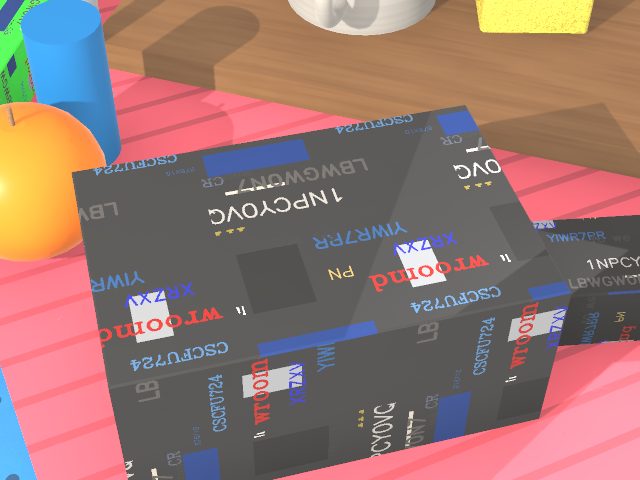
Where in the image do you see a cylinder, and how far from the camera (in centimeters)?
(73, 66), 54.2 centimeters

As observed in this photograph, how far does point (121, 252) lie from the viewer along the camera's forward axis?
0.437 m

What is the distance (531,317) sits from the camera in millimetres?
429

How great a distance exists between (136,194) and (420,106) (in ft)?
0.664

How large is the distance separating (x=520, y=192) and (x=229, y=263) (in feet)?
0.686

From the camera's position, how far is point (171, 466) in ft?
1.431

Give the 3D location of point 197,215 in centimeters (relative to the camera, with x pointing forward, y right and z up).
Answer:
(45.1, -4.9, 1.0)

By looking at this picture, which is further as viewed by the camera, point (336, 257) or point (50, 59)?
point (50, 59)

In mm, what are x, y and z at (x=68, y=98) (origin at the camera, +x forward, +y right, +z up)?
(555, -125, 70)

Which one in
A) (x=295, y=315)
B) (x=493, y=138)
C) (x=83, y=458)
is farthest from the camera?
(x=493, y=138)

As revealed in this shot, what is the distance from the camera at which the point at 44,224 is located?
0.506 metres

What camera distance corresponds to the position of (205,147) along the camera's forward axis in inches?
23.89

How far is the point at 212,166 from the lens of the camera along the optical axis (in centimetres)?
47.1

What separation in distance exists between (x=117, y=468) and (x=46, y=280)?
11.5 cm

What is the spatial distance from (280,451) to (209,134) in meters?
0.223

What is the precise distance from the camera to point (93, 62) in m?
0.548

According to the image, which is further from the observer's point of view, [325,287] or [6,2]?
[6,2]

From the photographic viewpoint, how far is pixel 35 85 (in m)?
0.560
